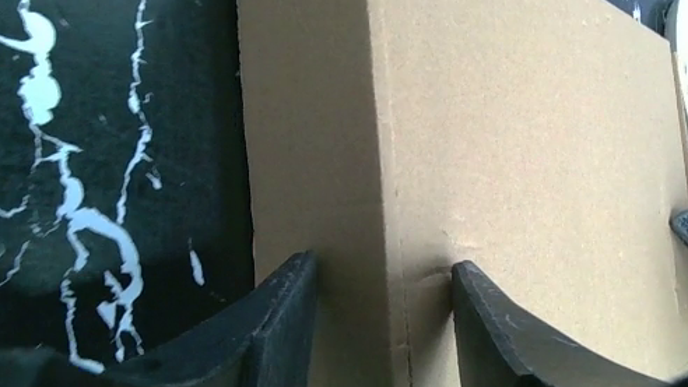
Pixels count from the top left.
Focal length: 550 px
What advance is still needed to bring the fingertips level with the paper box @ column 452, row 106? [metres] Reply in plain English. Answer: Only counting the approach direction, the paper box is forward of the fingertip plane by 0.039 meters.
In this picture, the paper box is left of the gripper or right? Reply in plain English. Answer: With respect to the fingers, the paper box is located on the right.
